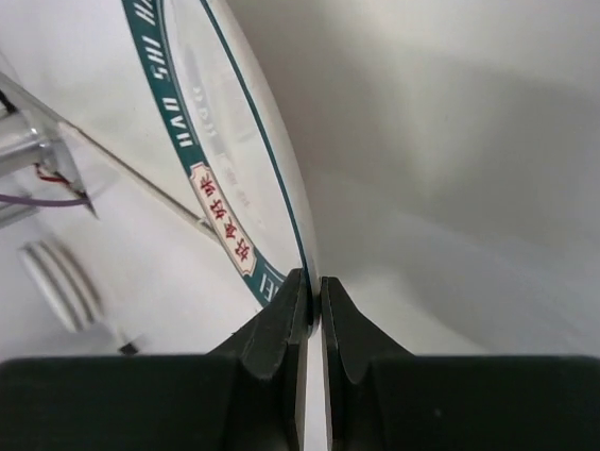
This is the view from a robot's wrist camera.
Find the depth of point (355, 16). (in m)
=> 0.130
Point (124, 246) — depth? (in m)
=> 0.487
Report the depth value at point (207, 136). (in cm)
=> 21.7
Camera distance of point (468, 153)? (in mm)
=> 126
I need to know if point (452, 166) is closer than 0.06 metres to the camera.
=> no
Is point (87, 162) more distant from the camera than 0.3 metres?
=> yes
